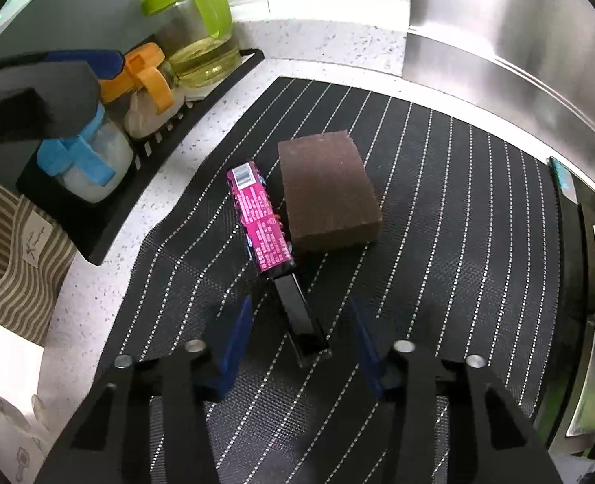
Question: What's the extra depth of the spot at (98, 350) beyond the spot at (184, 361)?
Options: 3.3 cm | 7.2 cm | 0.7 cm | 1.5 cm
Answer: 7.2 cm

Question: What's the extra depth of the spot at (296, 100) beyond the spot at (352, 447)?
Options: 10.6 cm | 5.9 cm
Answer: 10.6 cm

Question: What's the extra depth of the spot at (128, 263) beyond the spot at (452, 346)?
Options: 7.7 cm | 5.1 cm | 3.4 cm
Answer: 5.1 cm

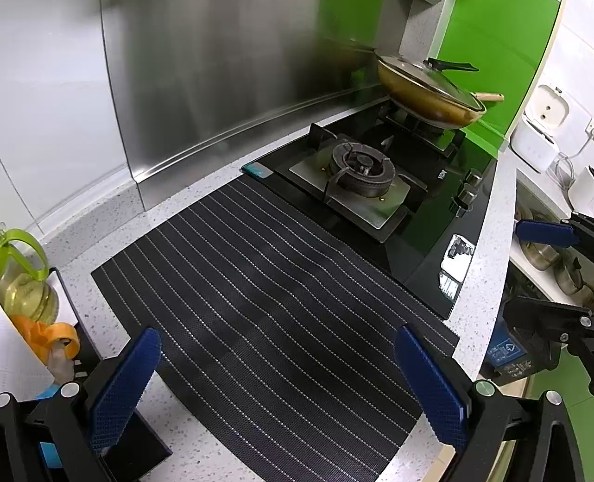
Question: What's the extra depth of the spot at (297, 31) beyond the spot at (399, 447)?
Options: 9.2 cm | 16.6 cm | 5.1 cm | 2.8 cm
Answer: 16.6 cm

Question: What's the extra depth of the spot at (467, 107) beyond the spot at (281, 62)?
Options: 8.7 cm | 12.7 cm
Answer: 8.7 cm

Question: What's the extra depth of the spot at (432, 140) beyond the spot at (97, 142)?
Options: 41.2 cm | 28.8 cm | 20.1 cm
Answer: 41.2 cm

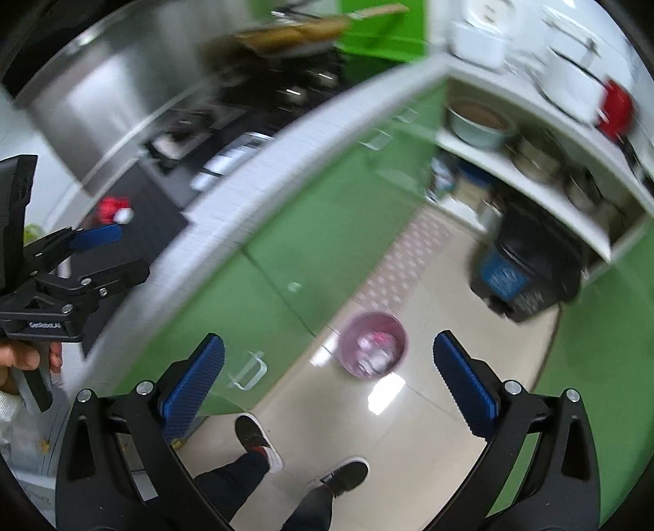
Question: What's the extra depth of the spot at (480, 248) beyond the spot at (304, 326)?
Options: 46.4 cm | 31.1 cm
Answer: 31.1 cm

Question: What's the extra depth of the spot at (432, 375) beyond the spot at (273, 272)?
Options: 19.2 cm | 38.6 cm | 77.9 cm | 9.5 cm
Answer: 38.6 cm

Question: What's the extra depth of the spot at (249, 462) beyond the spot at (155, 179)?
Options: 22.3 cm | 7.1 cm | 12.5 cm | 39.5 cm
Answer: 22.3 cm

